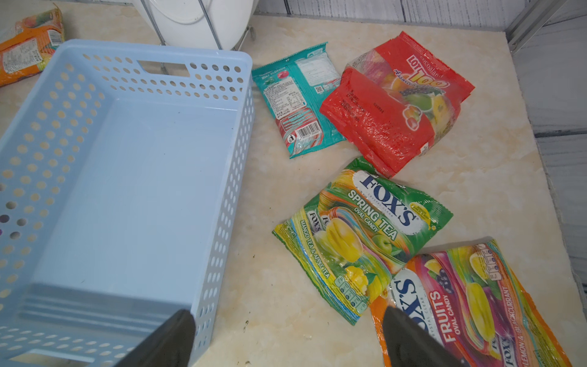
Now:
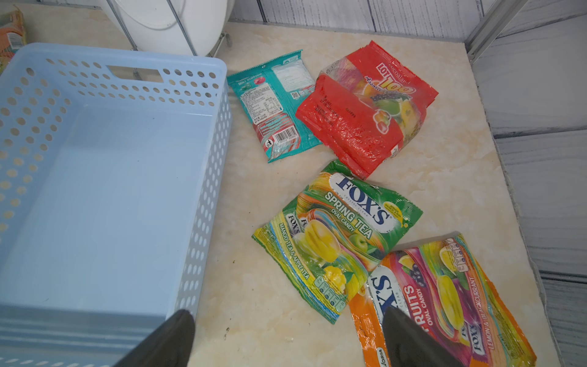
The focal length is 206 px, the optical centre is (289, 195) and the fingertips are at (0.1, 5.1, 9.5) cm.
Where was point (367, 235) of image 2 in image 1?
[392, 236]
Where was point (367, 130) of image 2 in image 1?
[396, 126]
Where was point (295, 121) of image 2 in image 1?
[318, 116]
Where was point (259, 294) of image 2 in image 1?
[278, 290]
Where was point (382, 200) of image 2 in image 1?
[408, 200]
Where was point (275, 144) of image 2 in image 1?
[298, 139]
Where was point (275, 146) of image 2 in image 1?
[298, 141]
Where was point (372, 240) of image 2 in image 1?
[397, 241]
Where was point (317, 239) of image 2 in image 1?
[339, 238]
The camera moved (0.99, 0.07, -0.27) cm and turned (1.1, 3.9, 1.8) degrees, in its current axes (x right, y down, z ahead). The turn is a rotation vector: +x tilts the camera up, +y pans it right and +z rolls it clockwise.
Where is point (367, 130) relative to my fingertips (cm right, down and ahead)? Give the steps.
Same point in image 1: (396, 126)
Lens distortion: small
Without the rotation = (396, 126) rotated by (-1.1, -3.9, -1.8) degrees = (376, 129)
Disparity in x = 376 - 367 = 9 px, too small to triangulate
Depth ≈ 25.4 cm
Right of the camera ≈ 9.7 cm
Down from the camera ≈ -7.5 cm
From the fingertips = (right, down, depth) - fingertips = (9.7, -7.5, 25.4) - (0.1, 5.1, 9.5) = (9.6, -12.6, 15.9) cm
Between the fingers? no
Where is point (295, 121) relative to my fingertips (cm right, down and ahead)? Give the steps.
Same point in image 1: (318, 116)
Lens distortion: small
Without the rotation = (318, 116) rotated by (-1.1, -3.9, -1.8) degrees = (301, 120)
Disparity in x = 301 - 295 = 6 px, too small to triangulate
Depth ≈ 29.9 cm
Right of the camera ≈ 0.8 cm
Down from the camera ≈ -10.0 cm
From the fingertips = (right, down, depth) - fingertips = (0.8, -10.0, 29.9) - (0.1, 5.1, 9.5) = (0.7, -15.1, 20.4) cm
Between the fingers? no
